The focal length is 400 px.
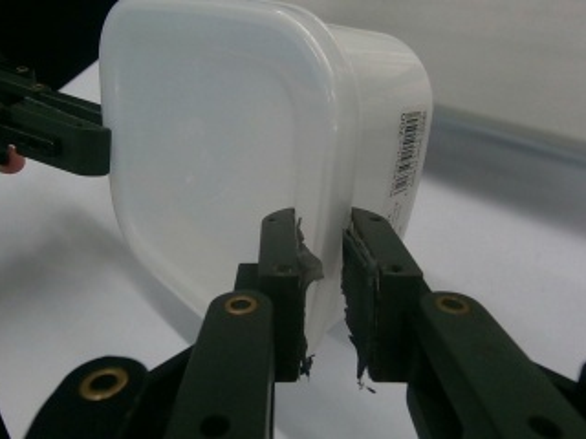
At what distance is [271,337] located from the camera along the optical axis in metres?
0.064

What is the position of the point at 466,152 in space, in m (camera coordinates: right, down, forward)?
(0.100, -0.039, 0.231)

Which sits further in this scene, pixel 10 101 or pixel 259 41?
pixel 10 101

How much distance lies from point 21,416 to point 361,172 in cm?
24.2

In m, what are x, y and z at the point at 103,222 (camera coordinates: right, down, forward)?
(-0.142, 0.002, 0.295)

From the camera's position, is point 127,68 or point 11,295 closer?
point 127,68

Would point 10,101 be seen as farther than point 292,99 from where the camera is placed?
Yes

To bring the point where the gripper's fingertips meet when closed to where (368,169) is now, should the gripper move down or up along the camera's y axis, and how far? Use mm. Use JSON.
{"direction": "up", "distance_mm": 22}

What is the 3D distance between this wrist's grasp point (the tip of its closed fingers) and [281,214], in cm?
1.3

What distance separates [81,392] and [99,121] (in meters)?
0.165

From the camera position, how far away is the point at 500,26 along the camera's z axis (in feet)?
0.853

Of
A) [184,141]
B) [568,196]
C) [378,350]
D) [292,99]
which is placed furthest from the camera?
[568,196]

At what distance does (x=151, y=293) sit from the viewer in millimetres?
245

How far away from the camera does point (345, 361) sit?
0.616 ft

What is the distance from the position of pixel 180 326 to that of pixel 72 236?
134 millimetres

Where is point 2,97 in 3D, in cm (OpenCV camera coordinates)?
(-14.0, -5.9, 18.9)

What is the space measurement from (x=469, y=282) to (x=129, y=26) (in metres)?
0.192

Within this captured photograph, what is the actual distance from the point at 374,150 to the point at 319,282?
1.68 inches

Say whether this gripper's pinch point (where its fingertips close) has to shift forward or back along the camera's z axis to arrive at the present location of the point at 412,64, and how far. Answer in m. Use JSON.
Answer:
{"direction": "forward", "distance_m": 0.022}

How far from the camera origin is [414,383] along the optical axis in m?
0.076

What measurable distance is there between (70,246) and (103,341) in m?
0.093

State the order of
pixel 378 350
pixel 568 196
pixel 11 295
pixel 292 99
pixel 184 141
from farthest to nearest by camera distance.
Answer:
pixel 11 295 → pixel 568 196 → pixel 184 141 → pixel 292 99 → pixel 378 350

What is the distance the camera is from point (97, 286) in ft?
0.860

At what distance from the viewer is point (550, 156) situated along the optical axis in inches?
8.44

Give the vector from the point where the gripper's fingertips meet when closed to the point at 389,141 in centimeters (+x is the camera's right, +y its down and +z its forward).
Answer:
(2.3, -3.1, 1.3)

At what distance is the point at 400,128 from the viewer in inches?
5.06

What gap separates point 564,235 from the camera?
189 millimetres
